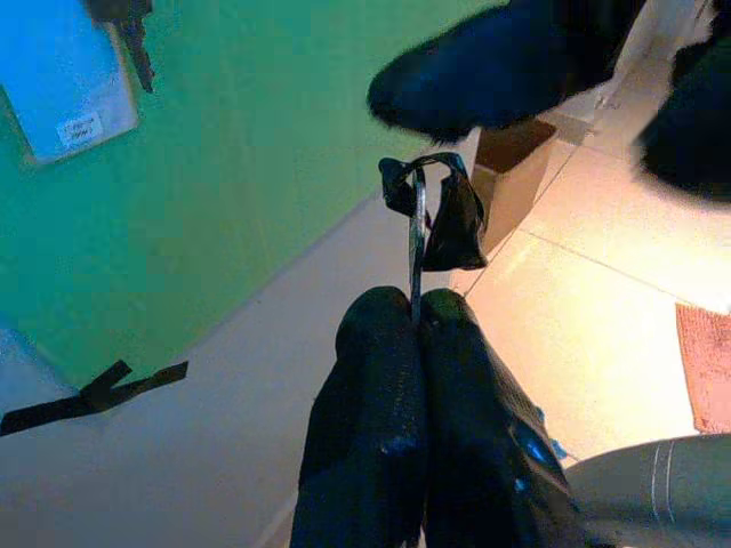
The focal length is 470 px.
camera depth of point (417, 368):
7.3 centimetres.
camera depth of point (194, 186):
30.0 centimetres.
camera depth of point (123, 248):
27.7 centimetres.
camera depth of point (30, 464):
29.7 centimetres.
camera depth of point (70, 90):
20.8 centimetres.
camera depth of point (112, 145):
24.0 centimetres.
